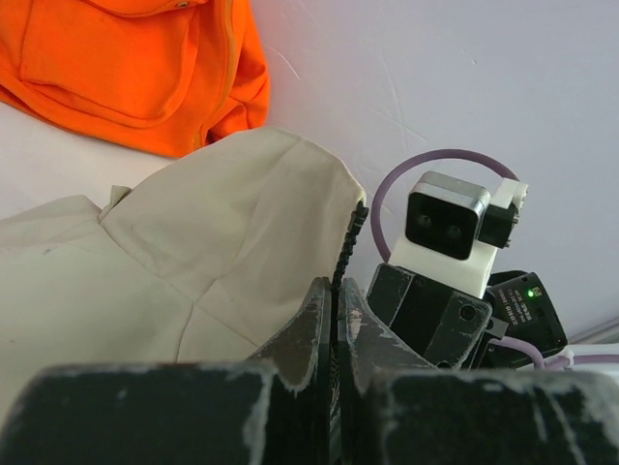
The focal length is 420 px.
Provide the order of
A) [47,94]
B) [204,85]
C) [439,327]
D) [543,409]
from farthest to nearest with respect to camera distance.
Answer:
1. [204,85]
2. [47,94]
3. [439,327]
4. [543,409]

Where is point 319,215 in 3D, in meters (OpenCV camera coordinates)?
(0.005, -0.008, 0.191)

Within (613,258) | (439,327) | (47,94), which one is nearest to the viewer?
(439,327)

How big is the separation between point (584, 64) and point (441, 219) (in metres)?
0.45

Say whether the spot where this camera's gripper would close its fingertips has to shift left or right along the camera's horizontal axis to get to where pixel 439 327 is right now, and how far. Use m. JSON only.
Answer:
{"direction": "right", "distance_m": 0.058}

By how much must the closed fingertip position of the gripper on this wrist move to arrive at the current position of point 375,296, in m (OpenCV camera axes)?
(0.028, 0.017, 0.085)

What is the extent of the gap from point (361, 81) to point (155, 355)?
0.46 meters

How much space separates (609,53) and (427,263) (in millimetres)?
468

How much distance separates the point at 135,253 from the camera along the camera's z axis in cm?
32.7

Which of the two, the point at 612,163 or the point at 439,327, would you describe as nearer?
the point at 439,327

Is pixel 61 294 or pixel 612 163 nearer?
pixel 61 294

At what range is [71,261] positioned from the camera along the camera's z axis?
1.030ft

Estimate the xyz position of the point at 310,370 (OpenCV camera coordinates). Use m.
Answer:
(0.000, 0.023, 0.071)

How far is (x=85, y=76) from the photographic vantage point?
467 mm

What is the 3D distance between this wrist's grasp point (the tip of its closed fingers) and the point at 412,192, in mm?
105

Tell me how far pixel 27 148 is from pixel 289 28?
36.3cm

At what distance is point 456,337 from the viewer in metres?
0.21

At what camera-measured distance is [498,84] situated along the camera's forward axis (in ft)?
1.80

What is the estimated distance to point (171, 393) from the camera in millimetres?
33

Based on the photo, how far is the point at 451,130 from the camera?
592 mm

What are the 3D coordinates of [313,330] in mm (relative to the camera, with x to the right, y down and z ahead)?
(1, 22, 95)

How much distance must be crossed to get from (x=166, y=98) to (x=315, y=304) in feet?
1.54

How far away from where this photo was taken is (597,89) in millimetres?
517

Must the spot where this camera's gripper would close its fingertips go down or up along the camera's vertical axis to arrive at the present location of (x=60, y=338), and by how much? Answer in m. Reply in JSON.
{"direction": "down", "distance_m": 0.050}

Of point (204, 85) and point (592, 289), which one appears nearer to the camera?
point (204, 85)

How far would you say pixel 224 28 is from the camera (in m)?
0.49

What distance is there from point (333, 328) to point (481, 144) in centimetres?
56.7
